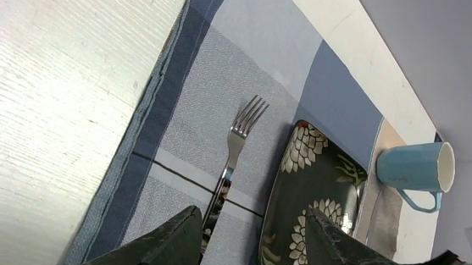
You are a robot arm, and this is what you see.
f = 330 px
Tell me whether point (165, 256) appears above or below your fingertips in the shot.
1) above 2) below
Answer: 2
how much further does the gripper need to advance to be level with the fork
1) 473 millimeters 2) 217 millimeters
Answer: 2
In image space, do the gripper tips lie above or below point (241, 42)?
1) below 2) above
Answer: 1
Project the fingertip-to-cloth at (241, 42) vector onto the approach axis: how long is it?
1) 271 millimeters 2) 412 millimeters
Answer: 1
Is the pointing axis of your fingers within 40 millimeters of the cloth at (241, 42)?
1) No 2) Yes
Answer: 1
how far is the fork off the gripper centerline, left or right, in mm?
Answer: 14 millimeters left
